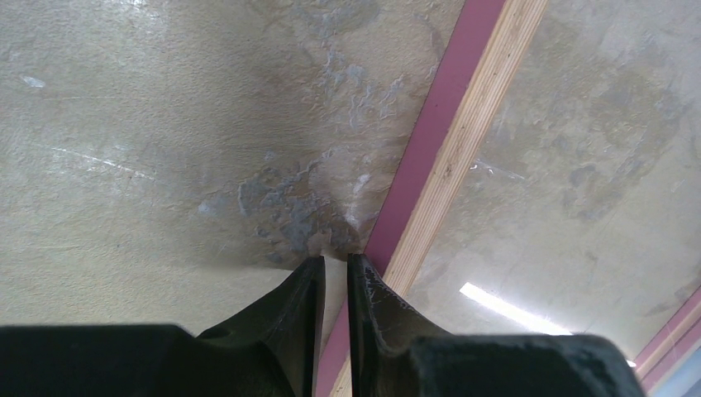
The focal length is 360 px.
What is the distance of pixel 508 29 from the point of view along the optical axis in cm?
11.3

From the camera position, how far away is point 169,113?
106 millimetres

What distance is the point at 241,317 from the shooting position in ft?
0.268

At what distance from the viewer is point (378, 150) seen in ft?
0.439

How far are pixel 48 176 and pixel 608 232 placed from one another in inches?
10.42

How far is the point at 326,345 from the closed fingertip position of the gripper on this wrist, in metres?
0.057

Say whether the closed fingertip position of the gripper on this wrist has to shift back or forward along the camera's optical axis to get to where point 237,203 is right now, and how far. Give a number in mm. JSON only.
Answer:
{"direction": "back", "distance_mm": 22}

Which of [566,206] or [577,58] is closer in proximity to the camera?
[577,58]

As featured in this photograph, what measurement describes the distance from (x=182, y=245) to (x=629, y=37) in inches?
7.70

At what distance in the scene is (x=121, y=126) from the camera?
103 millimetres

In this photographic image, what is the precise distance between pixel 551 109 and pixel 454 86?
0.193 feet

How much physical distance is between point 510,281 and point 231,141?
0.168 meters

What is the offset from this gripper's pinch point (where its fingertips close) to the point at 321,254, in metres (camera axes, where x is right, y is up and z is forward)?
(-0.006, 0.003, 0.001)

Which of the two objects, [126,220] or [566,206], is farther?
[566,206]

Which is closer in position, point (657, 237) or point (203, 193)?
point (203, 193)

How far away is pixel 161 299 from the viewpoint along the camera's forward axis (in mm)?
136

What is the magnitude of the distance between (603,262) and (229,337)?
0.787ft

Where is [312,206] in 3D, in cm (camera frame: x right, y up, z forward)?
(-1.6, -0.2, 13.7)

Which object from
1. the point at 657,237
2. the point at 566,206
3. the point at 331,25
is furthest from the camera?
the point at 657,237

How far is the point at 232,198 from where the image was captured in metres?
0.125

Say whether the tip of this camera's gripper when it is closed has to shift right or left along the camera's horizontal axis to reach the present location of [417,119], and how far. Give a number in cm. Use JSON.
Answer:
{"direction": "right", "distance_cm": 3.1}

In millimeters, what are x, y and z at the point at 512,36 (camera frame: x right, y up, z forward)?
(51, 54, 114)

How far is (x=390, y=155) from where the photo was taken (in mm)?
137

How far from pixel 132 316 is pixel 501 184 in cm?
16.3

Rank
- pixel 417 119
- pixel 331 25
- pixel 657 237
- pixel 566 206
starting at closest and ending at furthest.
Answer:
pixel 331 25, pixel 417 119, pixel 566 206, pixel 657 237

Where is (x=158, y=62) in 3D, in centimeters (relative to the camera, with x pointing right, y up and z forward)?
(-5.5, 3.9, 9.9)

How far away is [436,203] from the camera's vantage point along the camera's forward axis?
0.439 ft
